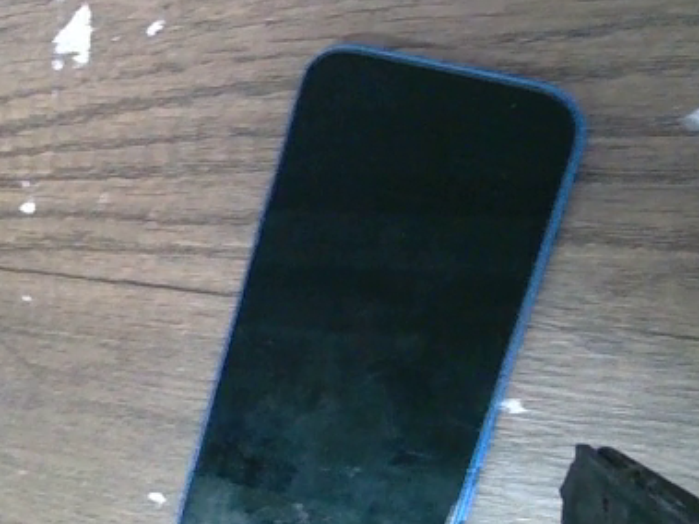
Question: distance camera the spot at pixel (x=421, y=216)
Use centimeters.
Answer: 18 centimeters

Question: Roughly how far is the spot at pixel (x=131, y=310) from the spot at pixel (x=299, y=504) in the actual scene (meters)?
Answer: 0.08 meters

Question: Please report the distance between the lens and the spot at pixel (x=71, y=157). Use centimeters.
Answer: 22 centimeters

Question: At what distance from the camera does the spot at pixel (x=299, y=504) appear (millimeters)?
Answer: 189 millimeters

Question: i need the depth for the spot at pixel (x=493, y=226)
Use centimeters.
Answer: 17 centimeters

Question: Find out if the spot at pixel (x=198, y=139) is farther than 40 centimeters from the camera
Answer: No

